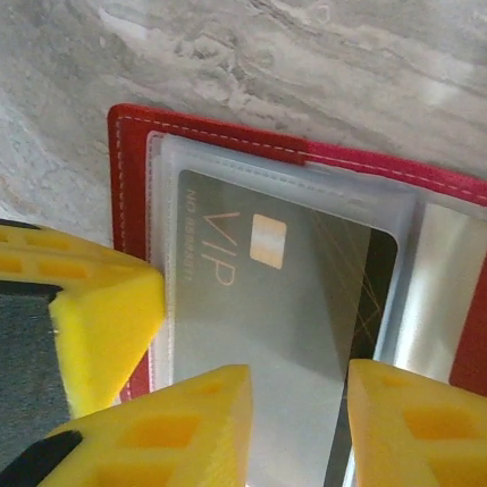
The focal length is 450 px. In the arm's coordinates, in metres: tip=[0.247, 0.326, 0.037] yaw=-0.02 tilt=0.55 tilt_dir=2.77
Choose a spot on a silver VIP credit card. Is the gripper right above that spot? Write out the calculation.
Silver VIP credit card: pixel (271, 305)
Going straight down, the gripper lands at: (320, 360)
Gap right in the picture ≈ -0.012 m
Gap up in the picture ≈ 0.012 m
Picture right, in the arm's axes = (cos(yaw), sin(yaw)) = (cos(-0.02), sin(-0.02)) = (1.000, -0.020)
Picture up, in the arm's axes = (-sin(yaw), cos(yaw)) = (0.020, 1.000)
Move = gap right × picture right + gap up × picture up = -0.012 × (1.000, -0.020) + 0.012 × (0.020, 1.000) = (-0.012, 0.012) m
Goal = tip + move = (0.247, 0.326) + (-0.012, 0.012) = (0.235, 0.338) m
Length of the move = √((-0.012)² + 0.012²) = 0.017 m
Lined up (within 0.02 m)? 0.017 < 0.02, so yes
